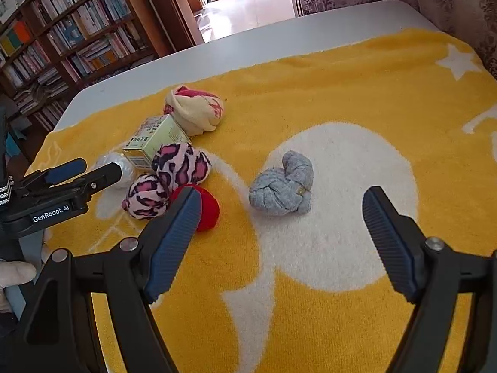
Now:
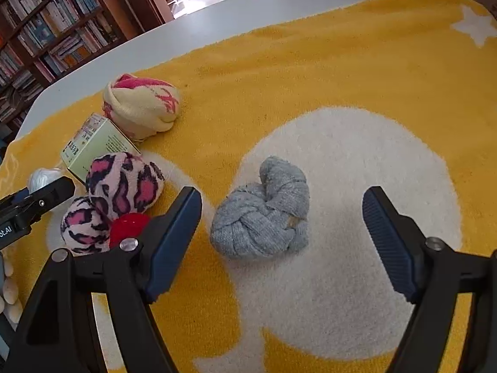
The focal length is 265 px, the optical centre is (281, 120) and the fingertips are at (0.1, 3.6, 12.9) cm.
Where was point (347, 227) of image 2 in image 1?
[337, 199]
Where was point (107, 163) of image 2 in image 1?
[174, 148]
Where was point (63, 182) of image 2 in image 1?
[111, 169]
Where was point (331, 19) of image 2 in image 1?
[341, 54]
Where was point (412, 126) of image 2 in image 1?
[389, 138]
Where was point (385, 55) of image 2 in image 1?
[379, 85]
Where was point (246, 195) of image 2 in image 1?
[273, 172]
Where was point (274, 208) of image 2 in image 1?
[290, 179]
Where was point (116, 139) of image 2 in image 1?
[175, 133]
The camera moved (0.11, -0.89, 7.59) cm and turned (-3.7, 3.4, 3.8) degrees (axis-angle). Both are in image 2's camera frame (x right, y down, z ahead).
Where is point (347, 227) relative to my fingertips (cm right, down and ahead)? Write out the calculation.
In image 1: (337, 199)
Lens distortion: large, but it mostly cancels out here
With the camera's turn undone = (337, 199) rotated by (3.7, -3.4, -3.8) degrees = (324, 177)
Shift in y = 177 - 227 = -50 px
Pixels from centre = 177 - 120 = 57 px
Depth = (focal length * move down - pixels from centre * move ahead) / shift = (265 * (-0.89) - 57 * 7.59) / (-50) = (-235.85 - 432.63) / (-50) = -668.48 / (-50) = 13.4 cm
Right of the camera ~ 3.7 cm
Down from the camera ~ 5.9 cm
From the fingertips = (right, down, depth) - fingertips = (3.7, 5.9, 13.4) - (0.1, 3.6, 12.9) = (3.6, 2.3, 0.5) cm
Between the fingers? no
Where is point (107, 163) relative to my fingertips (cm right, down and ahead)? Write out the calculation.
In image 1: (174, 148)
Lens distortion: too large to triangulate
Depth ~ 13.0 cm
Right of the camera ~ -10.3 cm
Down from the camera ~ 2.6 cm
From the fingertips = (right, down, depth) - fingertips = (-10.3, 2.6, 13.0) - (0.1, 3.6, 12.9) = (-10.4, -1.0, 0.1) cm
Between the fingers? no
